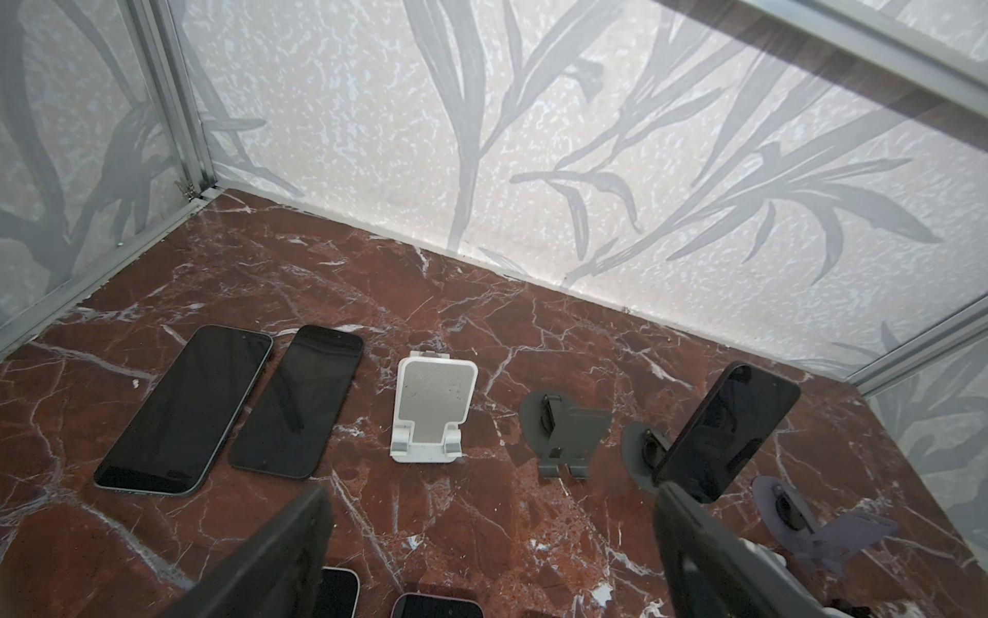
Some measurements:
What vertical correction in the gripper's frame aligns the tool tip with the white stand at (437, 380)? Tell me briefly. Go 10.0 centimeters down.
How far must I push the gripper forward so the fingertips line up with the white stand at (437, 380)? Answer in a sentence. Counting only the direction the gripper points, the white stand at (437, 380) is ahead of the jaw tips by 18.2 centimeters.
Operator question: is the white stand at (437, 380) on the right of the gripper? No.
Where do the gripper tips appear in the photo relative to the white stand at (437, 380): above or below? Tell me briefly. In the photo, the gripper tips are below the white stand at (437, 380).
